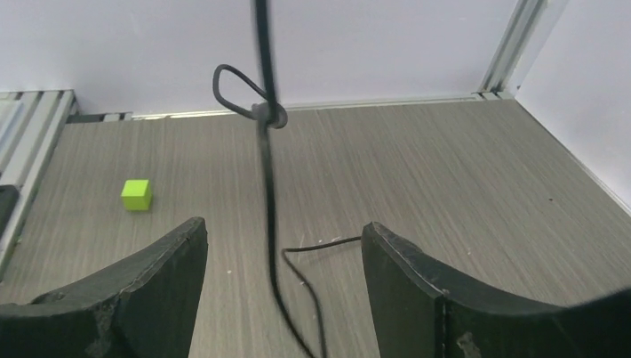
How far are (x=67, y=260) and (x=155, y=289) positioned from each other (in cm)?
35.7

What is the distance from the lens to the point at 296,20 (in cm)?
58.0

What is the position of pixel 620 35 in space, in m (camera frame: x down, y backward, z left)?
(-0.185, -0.519, -0.392)

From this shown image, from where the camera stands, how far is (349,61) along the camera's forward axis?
650 millimetres

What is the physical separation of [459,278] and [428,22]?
2.040ft

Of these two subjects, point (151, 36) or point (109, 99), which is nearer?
point (151, 36)

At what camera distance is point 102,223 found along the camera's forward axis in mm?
406

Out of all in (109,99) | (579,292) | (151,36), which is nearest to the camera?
(579,292)

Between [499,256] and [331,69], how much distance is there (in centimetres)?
38.9

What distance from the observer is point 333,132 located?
0.560m

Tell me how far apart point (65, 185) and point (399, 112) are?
0.477m

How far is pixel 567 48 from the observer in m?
0.594

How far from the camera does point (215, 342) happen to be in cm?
33.0

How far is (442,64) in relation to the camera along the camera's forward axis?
0.693 metres

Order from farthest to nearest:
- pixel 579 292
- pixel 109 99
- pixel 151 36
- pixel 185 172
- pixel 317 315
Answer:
1. pixel 109 99
2. pixel 151 36
3. pixel 185 172
4. pixel 579 292
5. pixel 317 315

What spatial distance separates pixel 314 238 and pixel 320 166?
0.381 feet

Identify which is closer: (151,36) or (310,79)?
(151,36)

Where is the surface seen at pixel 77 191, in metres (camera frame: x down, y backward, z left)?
(0.014, -0.437, 0.283)

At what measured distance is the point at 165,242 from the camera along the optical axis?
0.112 m

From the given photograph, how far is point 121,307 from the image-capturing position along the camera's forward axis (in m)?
0.071

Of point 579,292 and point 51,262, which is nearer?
point 51,262

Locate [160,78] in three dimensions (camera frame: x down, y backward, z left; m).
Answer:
(-0.160, -0.599, 0.248)

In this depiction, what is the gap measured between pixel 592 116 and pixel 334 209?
402 millimetres
